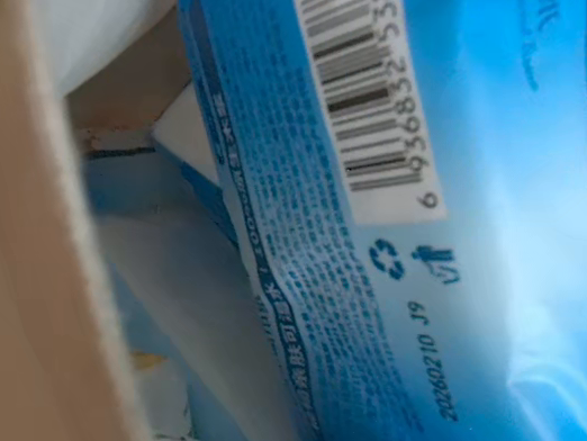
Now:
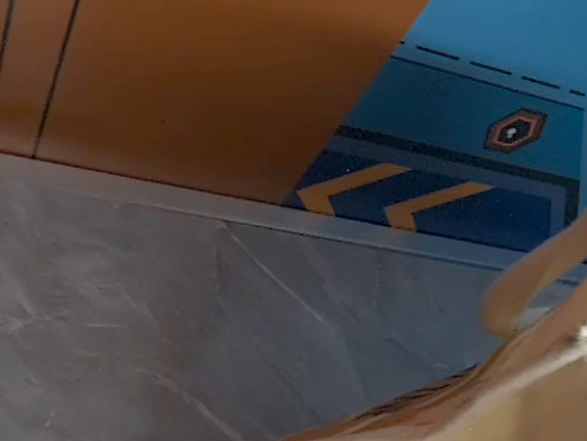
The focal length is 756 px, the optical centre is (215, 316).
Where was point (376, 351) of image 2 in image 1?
hidden
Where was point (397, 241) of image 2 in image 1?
out of view
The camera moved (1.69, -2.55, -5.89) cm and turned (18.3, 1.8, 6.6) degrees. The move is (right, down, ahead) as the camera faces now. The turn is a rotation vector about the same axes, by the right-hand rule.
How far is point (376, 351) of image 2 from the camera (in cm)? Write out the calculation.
In image 1: hidden, so can't triangulate
Depth by eye: about 56.7 cm
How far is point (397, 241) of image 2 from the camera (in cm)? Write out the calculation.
In image 1: out of view, so can't triangulate
Depth by eye: about 63.3 cm
